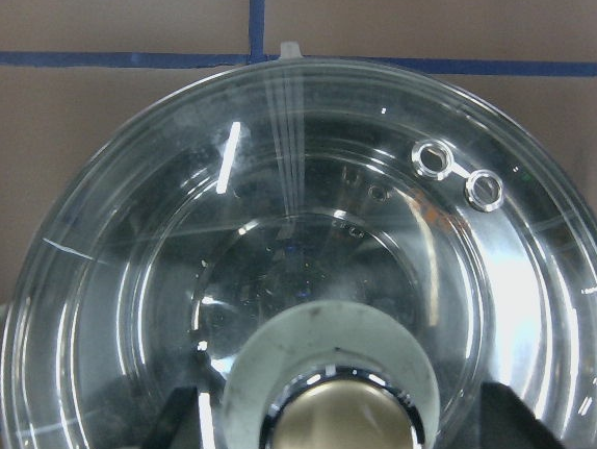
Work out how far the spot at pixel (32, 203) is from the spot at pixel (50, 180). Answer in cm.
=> 1.9cm
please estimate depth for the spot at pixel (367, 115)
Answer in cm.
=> 19.8cm
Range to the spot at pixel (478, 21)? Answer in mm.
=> 321mm
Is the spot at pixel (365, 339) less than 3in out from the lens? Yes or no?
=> no
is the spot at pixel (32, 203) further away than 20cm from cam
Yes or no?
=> yes
